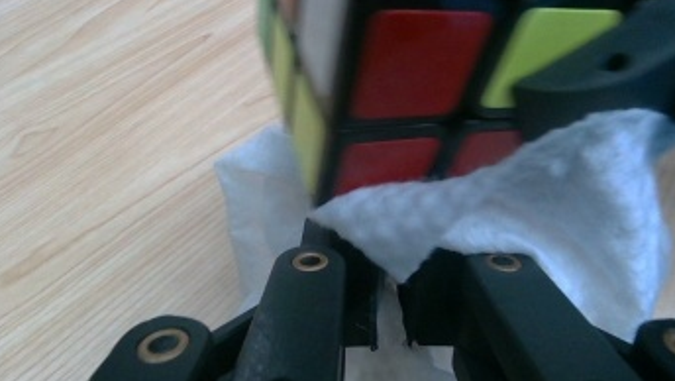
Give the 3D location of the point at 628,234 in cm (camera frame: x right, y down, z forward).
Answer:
(5.1, 0.8, 7.3)

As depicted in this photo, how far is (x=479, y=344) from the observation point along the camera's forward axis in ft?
0.22

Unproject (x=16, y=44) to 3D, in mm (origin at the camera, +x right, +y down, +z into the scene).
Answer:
(-177, -81, 233)

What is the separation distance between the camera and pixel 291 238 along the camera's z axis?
11.0 centimetres

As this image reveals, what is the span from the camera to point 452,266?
76 millimetres

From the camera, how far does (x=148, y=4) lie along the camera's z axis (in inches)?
9.96

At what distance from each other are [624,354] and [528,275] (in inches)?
0.62

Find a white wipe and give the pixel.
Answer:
[552, 199]

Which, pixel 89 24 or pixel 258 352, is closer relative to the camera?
pixel 258 352

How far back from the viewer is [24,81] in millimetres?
216

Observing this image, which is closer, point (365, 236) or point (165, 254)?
point (365, 236)

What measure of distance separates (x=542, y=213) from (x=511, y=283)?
0.065 feet

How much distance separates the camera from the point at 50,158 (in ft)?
0.61

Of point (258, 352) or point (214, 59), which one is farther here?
point (214, 59)

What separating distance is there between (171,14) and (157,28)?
0.01m

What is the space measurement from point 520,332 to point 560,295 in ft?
0.04

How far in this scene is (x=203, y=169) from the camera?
18.3cm

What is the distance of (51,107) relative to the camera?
0.20 m
